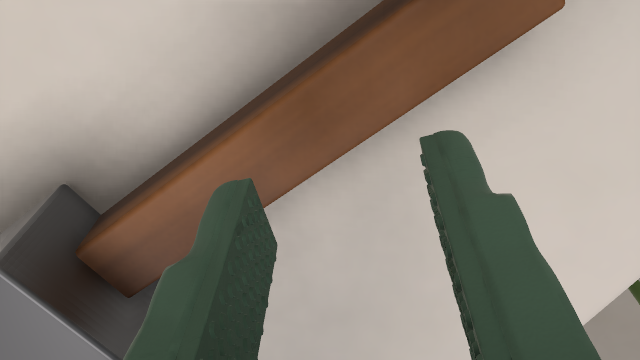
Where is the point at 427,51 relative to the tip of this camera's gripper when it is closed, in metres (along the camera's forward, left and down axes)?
(0.002, -0.023, -0.033)

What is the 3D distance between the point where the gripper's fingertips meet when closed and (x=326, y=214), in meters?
0.062

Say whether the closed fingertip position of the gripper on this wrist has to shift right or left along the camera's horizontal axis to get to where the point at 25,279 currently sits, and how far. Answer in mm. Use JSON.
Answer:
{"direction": "left", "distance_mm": 96}

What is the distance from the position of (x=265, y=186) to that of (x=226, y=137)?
0.064 ft

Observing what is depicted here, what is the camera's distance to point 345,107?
0.157 m

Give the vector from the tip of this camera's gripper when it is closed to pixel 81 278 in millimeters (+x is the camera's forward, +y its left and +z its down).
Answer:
(36, 87, 35)

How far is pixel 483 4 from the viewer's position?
0.142 metres

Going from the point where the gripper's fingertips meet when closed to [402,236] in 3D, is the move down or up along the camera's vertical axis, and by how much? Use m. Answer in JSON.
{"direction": "down", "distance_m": 0.024}

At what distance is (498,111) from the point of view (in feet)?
0.603

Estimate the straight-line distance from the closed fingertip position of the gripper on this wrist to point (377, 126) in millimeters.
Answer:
22

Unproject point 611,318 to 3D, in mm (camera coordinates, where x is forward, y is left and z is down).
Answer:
(1343, -725, 344)

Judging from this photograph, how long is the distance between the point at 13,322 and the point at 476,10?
0.545ft

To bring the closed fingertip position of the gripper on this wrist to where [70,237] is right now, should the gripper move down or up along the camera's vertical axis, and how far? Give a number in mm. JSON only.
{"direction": "down", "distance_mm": 22}

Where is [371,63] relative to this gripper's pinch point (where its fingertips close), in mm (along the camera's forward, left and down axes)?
(4, -8, -31)

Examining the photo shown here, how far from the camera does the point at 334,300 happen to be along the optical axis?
0.744 feet

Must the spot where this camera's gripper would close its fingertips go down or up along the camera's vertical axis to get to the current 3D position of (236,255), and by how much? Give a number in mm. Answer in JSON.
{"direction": "down", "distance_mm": 17}

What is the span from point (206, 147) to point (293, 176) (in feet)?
0.098

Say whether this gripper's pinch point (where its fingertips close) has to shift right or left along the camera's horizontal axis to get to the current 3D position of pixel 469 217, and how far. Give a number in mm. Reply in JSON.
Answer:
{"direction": "right", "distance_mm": 19}

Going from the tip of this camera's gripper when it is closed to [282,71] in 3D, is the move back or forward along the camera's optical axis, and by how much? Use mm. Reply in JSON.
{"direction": "forward", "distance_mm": 33}

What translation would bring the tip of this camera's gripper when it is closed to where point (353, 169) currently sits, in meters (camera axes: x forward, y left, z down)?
(0.050, -0.006, -0.002)
